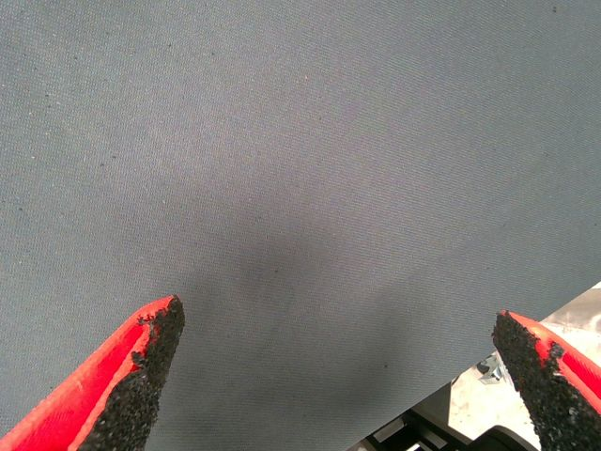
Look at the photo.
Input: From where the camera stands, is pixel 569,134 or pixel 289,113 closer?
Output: pixel 289,113
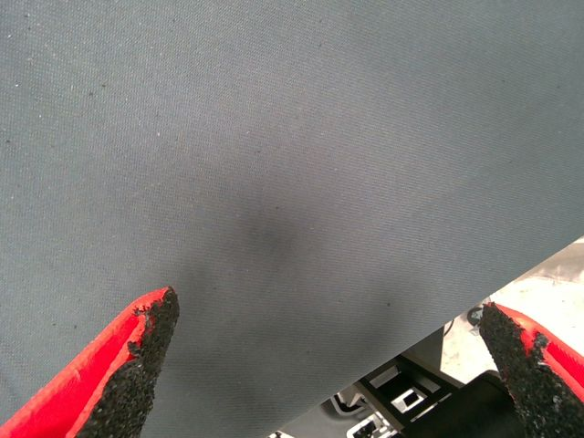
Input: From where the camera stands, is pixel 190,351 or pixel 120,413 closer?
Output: pixel 120,413
